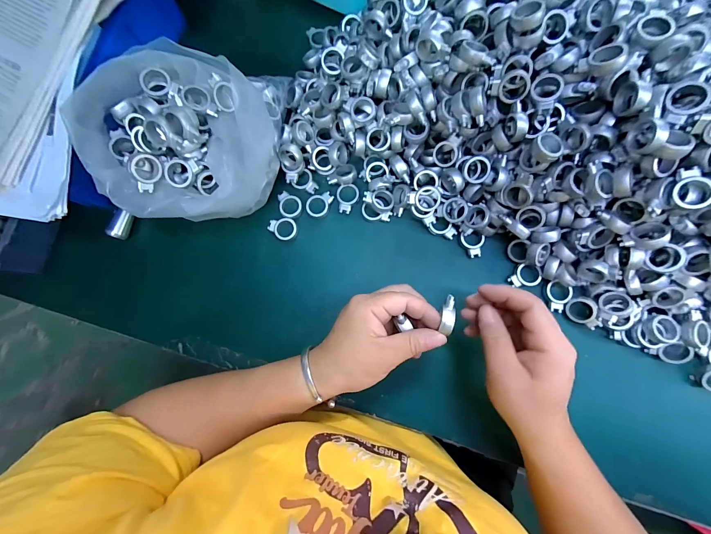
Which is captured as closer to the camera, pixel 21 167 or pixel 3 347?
pixel 21 167

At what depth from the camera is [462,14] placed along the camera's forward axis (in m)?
0.284

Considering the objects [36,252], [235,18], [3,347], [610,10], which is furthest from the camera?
[3,347]

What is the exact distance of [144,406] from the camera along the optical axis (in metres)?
0.259

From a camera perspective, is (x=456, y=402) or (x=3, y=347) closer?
(x=456, y=402)

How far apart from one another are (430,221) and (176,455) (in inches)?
12.02

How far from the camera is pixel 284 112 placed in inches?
14.06

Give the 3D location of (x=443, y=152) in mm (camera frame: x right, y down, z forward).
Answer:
(96, -124, 334)

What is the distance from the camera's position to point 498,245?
333 millimetres

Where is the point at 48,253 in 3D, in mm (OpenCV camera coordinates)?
(-365, -16, 363)

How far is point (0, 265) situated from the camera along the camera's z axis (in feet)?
1.054

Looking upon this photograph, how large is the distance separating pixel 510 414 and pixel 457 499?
0.071 m

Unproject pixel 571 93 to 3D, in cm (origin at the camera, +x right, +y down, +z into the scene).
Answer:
(18.9, -15.2, 26.7)

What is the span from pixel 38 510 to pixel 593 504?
34.0cm

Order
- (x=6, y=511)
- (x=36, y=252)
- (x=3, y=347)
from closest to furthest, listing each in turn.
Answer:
(x=6, y=511) < (x=36, y=252) < (x=3, y=347)

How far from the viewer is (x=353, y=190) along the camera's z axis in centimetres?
34.8

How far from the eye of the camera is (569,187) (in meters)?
0.277

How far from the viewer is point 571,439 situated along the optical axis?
0.759 ft

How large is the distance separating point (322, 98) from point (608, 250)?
0.325 meters

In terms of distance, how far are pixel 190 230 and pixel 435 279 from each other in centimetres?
29.7

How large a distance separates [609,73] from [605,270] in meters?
0.169

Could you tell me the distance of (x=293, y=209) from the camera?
1.146 ft

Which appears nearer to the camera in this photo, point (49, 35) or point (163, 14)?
point (49, 35)
